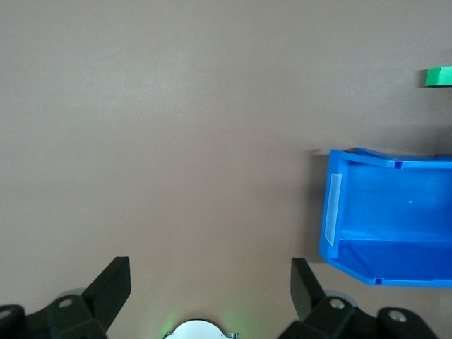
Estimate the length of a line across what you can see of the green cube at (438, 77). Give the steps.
Actual size ≈ 3.6 cm
Endpoints: (438, 67), (438, 86)
Size in pixels = 86 - 67 = 19 px
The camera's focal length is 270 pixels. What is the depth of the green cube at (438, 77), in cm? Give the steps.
Depth = focal length * actual size / size in pixels = 270 * 3.6 / 19 = 51.2 cm
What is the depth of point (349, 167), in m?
0.603
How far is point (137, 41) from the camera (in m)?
0.564
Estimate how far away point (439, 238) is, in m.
0.633
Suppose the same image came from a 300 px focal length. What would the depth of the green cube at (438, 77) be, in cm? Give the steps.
Depth = focal length * actual size / size in pixels = 300 * 3.6 / 19 = 56.8 cm
